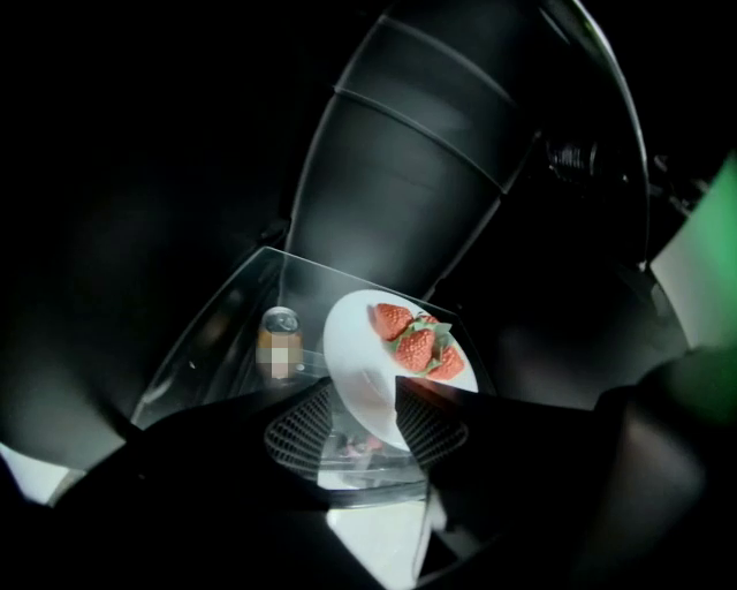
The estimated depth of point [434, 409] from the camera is 62 mm.
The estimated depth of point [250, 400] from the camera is 60 mm.
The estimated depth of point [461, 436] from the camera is 45 mm.
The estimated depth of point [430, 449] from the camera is 61 mm.
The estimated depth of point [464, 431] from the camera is 44 mm.
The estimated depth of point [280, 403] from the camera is 62 mm.
